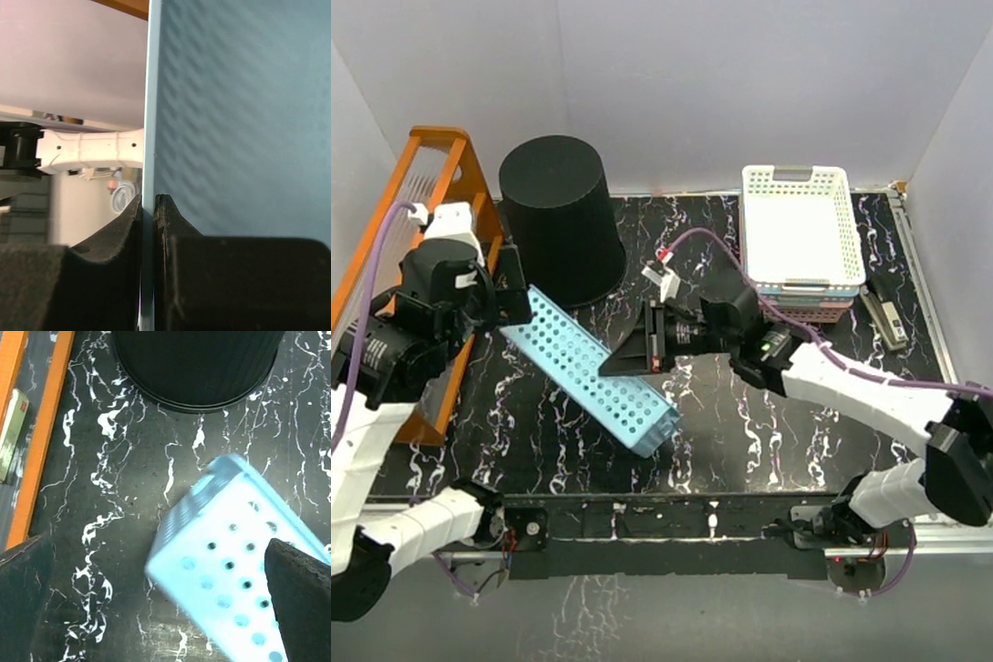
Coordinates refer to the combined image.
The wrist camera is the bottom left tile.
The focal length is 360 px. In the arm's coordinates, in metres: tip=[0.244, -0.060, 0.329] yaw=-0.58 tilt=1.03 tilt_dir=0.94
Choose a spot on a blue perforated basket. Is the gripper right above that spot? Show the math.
Blue perforated basket: at (241, 562)
Going straight down, the gripper lands at: (143, 552)
Offset right in the picture ≈ 0.051 m
Offset up in the picture ≈ -0.008 m
Picture right, in the arm's axes = (cos(yaw), sin(yaw)) = (cos(-0.58), sin(-0.58)) = (0.836, -0.548)
Picture up, in the arm's axes = (-sin(yaw), cos(yaw)) = (0.548, 0.836)
Move = offset right · picture right + offset up · picture up = 0.051 · (0.836, -0.548) + (-0.008) · (0.548, 0.836) = (0.038, -0.035) m
Target = tip + move = (0.244, -0.060) + (0.038, -0.035) = (0.282, -0.095) m
Distance to move = √(0.038² + (-0.035)²) = 0.052 m
Lined up (within 0.02 m)? 0.052 ≥ 0.02, so no
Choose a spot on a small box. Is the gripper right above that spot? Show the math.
Small box: at (10, 434)
Going straight down, the gripper lands at: (143, 552)
Offset right in the picture ≈ -0.166 m
Offset up in the picture ≈ 0.144 m
Picture right, in the arm's axes = (cos(yaw), sin(yaw)) = (cos(-0.58), sin(-0.58)) = (0.836, -0.548)
Picture up, in the arm's axes = (-sin(yaw), cos(yaw)) = (0.548, 0.836)
Move = offset right · picture right + offset up · picture up = -0.166 · (0.836, -0.548) + 0.144 · (0.548, 0.836) = (-0.060, 0.211) m
Target = tip + move = (0.244, -0.060) + (-0.060, 0.211) = (0.184, 0.151) m
Distance to move = √((-0.060)² + 0.211²) = 0.219 m
Lined up (within 0.02 m)? 0.219 ≥ 0.02, so no
